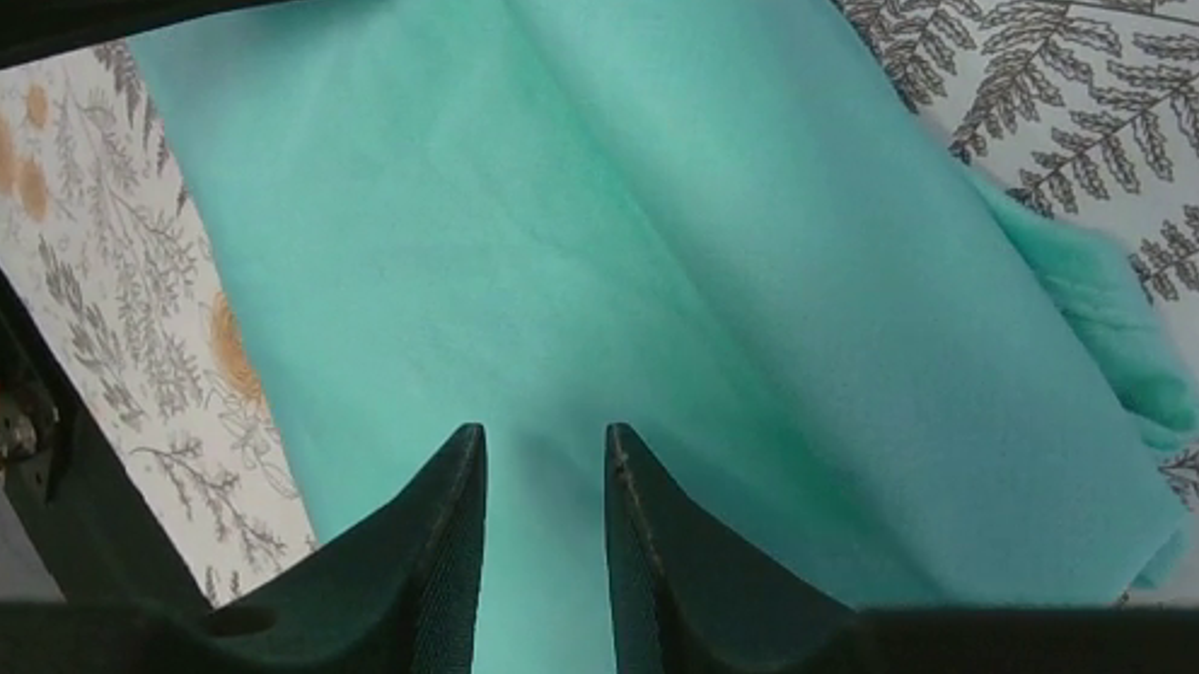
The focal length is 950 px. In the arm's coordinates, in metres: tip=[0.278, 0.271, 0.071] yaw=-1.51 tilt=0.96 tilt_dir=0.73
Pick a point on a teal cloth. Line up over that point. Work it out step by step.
Teal cloth: pixel (564, 179)
Spot straight below the gripper: (634, 414)
Error right in the image ≈ -0.019 m
Error up in the image ≈ 0.039 m
Image right, in the arm's axes = (cos(yaw), sin(yaw)) = (cos(-1.51), sin(-1.51)) = (0.061, -0.998)
Image up, in the arm's axes = (-sin(yaw), cos(yaw)) = (0.998, 0.061)
Move = error right × image right + error up × image up = -0.019 × (0.061, -0.998) + 0.039 × (0.998, 0.061) = (0.038, 0.021) m
New position = tip + move = (0.278, 0.271) + (0.038, 0.021) = (0.316, 0.292) m
Distance to move = √(0.038² + 0.021²) = 0.043 m
Already lined up (within 0.02 m)? 0.043 ≥ 0.02, so no
